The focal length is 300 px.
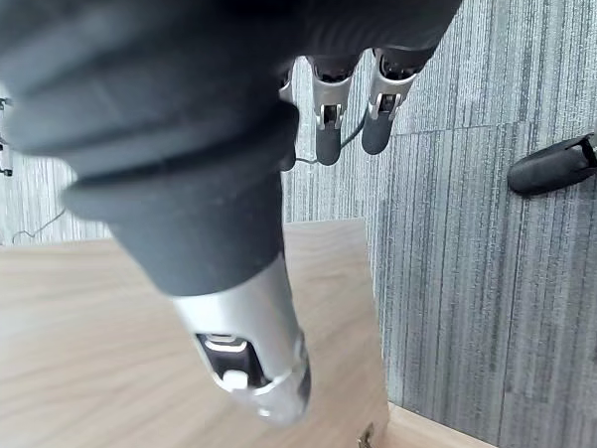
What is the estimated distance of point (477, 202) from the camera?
1.869ft

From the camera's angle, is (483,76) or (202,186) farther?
(483,76)

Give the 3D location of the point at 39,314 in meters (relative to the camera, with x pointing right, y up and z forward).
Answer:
(-0.182, -0.063, 0.204)

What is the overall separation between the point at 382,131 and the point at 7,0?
169mm

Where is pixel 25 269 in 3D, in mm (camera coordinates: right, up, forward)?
(-189, -32, 201)

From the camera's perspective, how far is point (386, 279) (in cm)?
67.5

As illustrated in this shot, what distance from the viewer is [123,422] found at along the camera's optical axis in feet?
0.778

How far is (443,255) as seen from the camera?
0.607m

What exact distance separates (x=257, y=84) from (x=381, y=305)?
2.276 ft

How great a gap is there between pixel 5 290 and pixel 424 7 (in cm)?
27.0

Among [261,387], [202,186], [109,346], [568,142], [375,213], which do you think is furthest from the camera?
[375,213]

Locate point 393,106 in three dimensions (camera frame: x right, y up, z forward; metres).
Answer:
(0.048, 0.059, 0.156)

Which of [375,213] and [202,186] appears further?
[375,213]

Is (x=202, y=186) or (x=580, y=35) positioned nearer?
(x=202, y=186)

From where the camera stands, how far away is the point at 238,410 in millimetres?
328

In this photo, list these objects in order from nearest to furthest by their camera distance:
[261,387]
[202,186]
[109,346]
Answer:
[202,186] → [261,387] → [109,346]

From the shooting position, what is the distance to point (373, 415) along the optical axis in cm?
57.6

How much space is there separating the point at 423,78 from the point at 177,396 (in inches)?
26.20

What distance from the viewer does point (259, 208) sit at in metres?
0.061

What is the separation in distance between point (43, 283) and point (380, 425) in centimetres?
64.0

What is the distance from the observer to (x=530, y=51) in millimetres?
515

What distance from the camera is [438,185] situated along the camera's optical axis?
60.5 cm

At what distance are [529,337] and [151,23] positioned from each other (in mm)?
689
